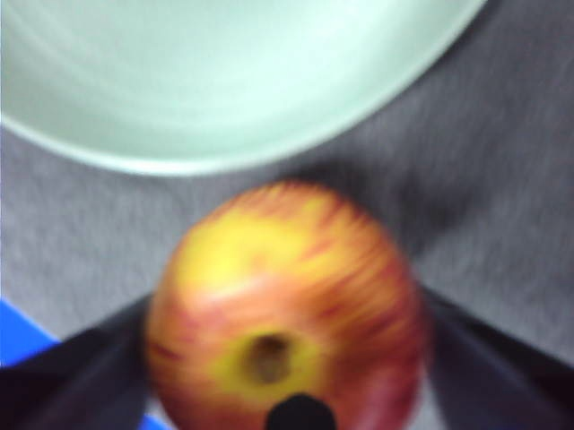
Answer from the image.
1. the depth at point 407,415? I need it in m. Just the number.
0.091
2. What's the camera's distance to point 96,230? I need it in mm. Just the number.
153
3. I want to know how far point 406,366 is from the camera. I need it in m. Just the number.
0.086
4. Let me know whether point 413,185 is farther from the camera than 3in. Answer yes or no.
yes
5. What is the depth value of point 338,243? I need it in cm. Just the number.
8.5
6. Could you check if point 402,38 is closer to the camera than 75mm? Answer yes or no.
no
